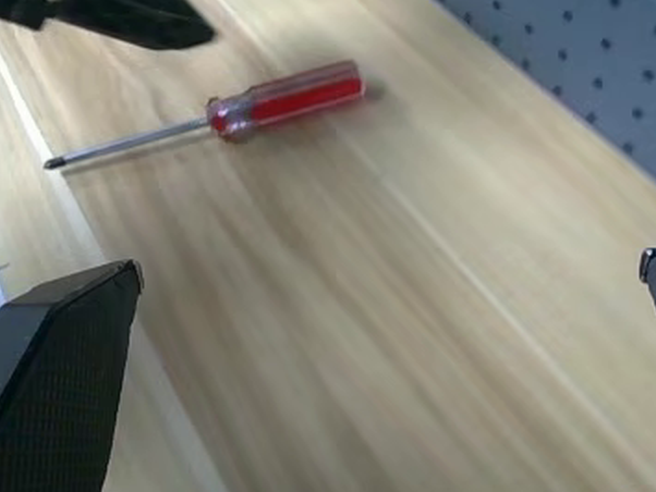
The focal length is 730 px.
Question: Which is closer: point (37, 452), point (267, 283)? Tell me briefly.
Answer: Going with point (37, 452).

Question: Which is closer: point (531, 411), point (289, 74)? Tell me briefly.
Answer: Going with point (531, 411).

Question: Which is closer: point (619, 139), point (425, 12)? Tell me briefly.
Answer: Going with point (619, 139).

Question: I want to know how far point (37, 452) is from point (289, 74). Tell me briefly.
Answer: The distance is about 14.3 inches.

